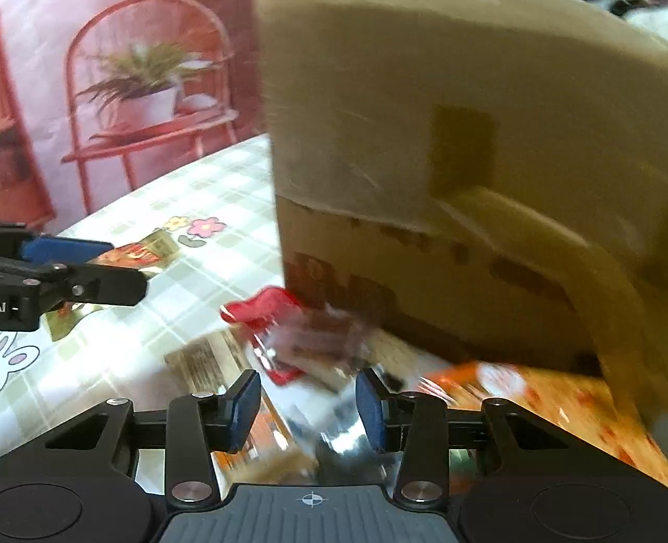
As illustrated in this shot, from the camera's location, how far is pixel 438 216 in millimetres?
191

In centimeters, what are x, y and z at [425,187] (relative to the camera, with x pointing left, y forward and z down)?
(-4.5, 18.5, -4.1)

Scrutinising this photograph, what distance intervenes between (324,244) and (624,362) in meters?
0.189

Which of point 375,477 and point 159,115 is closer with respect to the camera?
point 375,477

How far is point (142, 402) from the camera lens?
23.5 cm

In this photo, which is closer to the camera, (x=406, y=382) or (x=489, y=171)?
(x=489, y=171)

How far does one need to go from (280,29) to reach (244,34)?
2.668ft

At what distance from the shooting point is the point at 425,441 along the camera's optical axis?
7.3cm

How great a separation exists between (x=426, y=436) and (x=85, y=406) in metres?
0.260

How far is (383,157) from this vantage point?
7.50 inches

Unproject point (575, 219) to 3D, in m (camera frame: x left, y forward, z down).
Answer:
(-0.108, 0.149, -0.024)

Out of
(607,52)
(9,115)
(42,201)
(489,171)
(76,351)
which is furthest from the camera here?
(42,201)

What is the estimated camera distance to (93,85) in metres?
0.718

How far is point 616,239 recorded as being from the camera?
0.141 metres

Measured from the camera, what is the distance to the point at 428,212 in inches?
7.59

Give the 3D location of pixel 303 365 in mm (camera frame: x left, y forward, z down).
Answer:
(19, 249, 61)

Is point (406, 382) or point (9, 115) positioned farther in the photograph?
point (9, 115)

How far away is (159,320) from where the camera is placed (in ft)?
0.973

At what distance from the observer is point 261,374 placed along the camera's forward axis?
0.257 meters

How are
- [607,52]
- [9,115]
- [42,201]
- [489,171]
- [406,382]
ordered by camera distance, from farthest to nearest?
[42,201], [9,115], [406,382], [489,171], [607,52]

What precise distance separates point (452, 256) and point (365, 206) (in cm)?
5.5

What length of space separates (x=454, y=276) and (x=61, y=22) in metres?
0.964

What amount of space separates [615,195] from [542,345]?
95 millimetres
